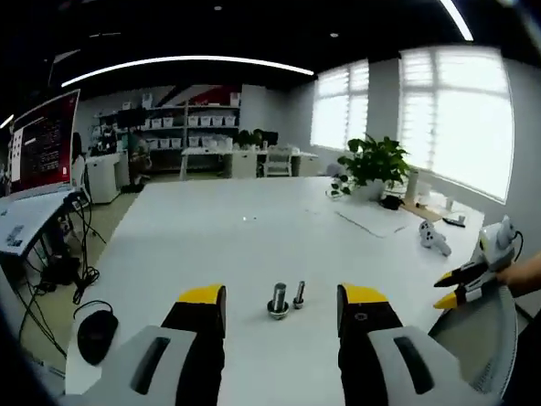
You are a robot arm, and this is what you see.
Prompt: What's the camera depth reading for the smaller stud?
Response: 30.1 cm.

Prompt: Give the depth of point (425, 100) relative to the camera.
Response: 161.0 cm.

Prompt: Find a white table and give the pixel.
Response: (249, 252)

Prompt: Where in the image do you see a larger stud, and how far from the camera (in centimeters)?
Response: (278, 301), 27.9 cm

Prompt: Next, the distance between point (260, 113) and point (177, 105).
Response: 243.3 cm.

